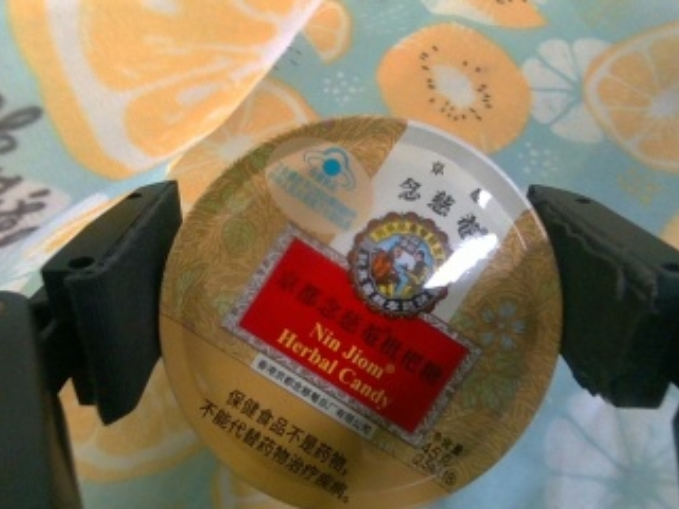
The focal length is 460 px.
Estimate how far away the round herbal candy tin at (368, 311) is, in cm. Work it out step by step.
Physical span ≈ 6.2 cm
Opposite edges: (162, 311), (561, 311)
Span in pixels = 561 - 162 = 399 px
Depth = focal length * physical span / span in pixels = 460 * 6.2 / 399 = 7.1 cm
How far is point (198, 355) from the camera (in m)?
0.070
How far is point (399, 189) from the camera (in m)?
0.070
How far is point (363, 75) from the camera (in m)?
0.146
